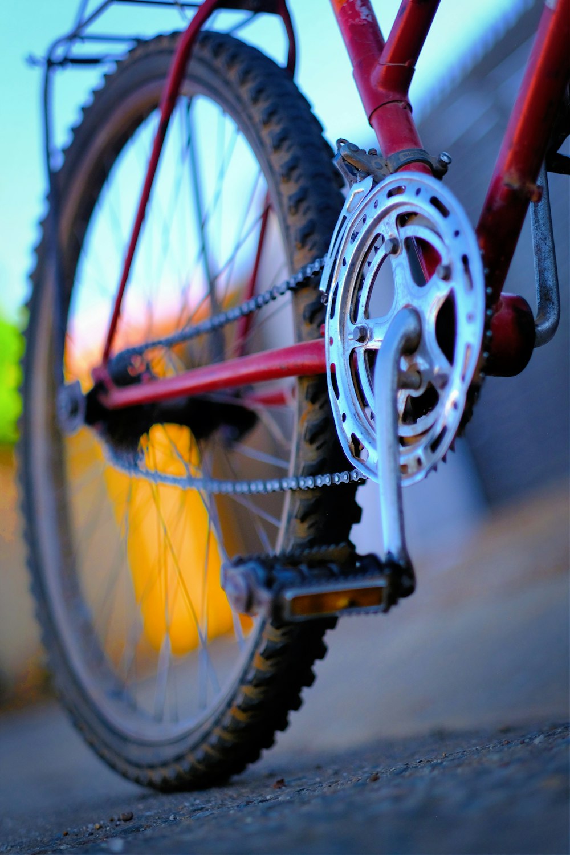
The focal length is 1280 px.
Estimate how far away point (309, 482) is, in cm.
96.8
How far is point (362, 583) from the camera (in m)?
0.744
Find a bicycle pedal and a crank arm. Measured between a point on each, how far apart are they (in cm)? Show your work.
Bicycle pedal: pixel (314, 584), depth: about 74.8 cm
Crank arm: pixel (387, 431), depth: about 78.2 cm
Difference across the image: about 10.0 cm
Depth difference = 78.2 - 74.8 = 3.4 cm
Total distance = sqrt(difference across the image^2 + depth difference^2) = sqrt(10.0^2 + 3.4^2) = 10.6 cm
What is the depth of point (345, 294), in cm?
88.5
